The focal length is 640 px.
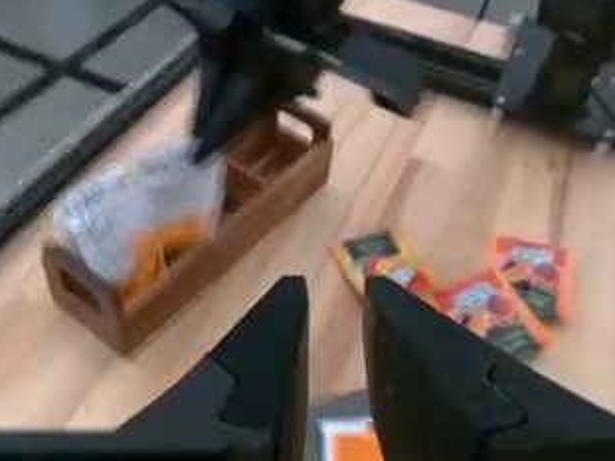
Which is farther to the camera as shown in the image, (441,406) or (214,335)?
(214,335)

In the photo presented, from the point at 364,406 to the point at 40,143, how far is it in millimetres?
1680

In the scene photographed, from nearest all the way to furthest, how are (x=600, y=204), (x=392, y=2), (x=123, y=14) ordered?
1. (x=600, y=204)
2. (x=392, y=2)
3. (x=123, y=14)

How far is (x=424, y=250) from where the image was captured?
21.02 inches

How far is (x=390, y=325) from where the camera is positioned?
0.281ft

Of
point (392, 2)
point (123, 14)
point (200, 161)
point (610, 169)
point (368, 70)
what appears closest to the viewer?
point (368, 70)

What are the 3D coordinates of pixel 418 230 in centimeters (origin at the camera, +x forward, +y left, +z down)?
(54.8, -9.3, -0.1)

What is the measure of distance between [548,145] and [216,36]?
427 millimetres

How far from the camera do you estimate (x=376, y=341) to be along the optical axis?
9.3 centimetres

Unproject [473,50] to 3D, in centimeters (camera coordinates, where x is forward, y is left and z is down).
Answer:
(74.9, -19.4, -21.2)

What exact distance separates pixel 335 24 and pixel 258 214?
7.31 inches

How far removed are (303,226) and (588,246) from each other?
0.799 feet

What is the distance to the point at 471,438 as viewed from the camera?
0.06 meters

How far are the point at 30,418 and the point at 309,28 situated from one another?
292 millimetres

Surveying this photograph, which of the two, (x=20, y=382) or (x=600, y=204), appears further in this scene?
(x=600, y=204)

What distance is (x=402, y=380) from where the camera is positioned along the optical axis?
0.08 m

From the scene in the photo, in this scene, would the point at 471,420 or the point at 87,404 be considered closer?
the point at 471,420

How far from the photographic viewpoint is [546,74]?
2.100 ft

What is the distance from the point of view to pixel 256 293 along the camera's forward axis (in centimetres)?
48.5

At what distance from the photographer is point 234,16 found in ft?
1.08

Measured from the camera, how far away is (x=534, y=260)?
1.745 feet

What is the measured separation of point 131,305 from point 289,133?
0.23 m

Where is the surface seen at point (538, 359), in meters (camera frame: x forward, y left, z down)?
(0.471, -0.166, 0.092)
